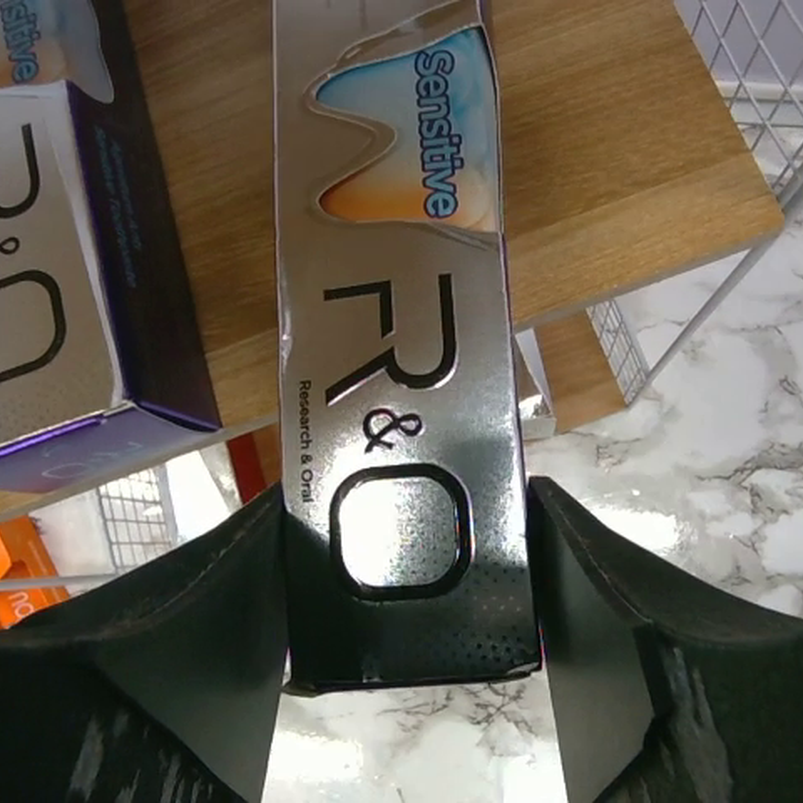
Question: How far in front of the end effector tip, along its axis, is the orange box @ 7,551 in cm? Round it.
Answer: 11 cm

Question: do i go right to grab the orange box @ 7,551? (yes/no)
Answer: no

